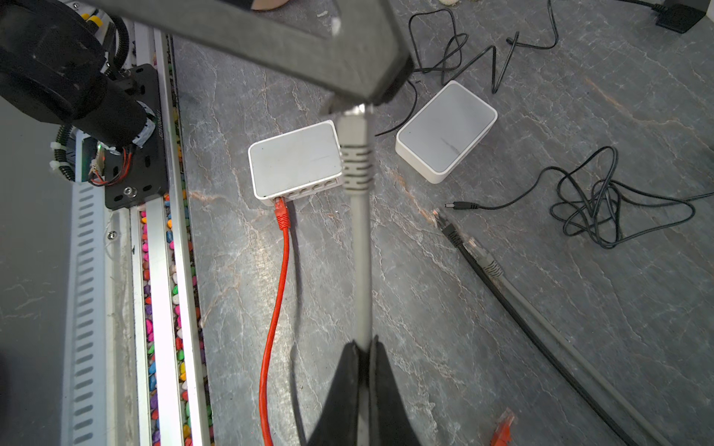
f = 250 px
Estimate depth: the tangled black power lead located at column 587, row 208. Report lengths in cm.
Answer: That's 25.0 centimetres.
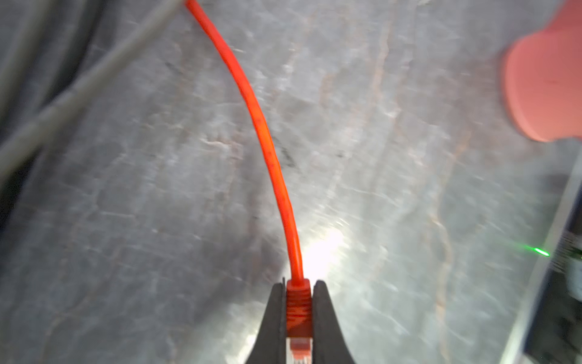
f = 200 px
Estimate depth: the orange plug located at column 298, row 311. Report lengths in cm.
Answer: That's 8.2 centimetres.
